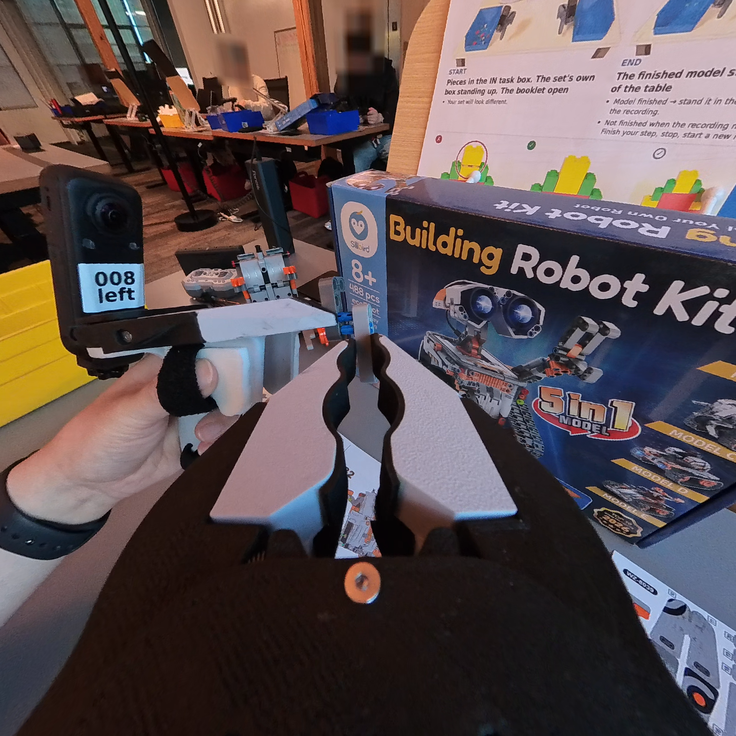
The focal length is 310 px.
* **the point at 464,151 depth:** 11.3 in
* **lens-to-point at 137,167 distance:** 184.6 in
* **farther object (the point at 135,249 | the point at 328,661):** the point at 135,249
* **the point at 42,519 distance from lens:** 6.7 in
